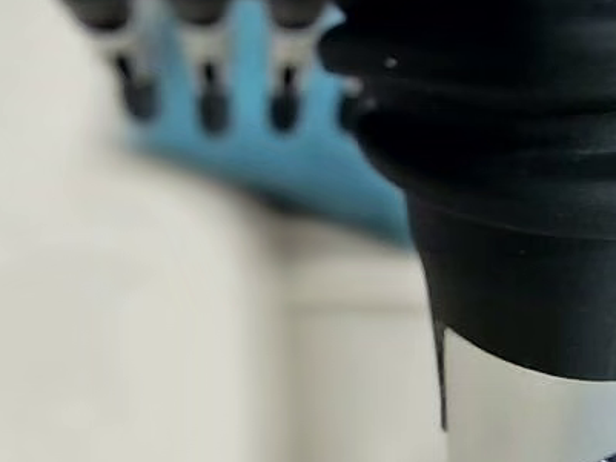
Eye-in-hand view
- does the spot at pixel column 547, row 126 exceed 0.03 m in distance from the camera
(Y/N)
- Y.
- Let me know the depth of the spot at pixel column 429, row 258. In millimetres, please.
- Approximately 83 mm.
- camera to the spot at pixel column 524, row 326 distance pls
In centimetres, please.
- Approximately 7.7 cm.
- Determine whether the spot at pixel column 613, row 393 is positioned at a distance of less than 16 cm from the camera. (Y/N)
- Y.
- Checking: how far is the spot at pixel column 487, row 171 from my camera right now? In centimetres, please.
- Approximately 6.4 cm.
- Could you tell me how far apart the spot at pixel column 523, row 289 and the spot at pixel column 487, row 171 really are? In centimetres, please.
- Approximately 2.1 cm.
